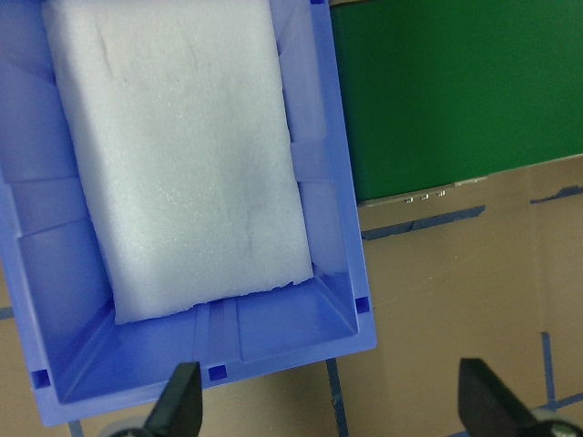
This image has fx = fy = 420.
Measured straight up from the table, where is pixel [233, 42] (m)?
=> 0.030 metres.
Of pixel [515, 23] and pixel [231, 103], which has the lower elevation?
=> Pixel [231, 103].
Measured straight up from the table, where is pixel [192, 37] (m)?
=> 0.030 metres.
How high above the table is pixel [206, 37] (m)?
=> 0.030 metres.
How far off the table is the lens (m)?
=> 0.387 metres.
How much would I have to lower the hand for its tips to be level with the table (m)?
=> 0.239 metres.
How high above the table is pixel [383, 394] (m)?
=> 0.000 metres.
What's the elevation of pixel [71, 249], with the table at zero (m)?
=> 0.075 metres.
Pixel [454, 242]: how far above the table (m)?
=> 0.000 metres.
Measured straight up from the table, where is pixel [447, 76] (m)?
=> 0.072 metres.
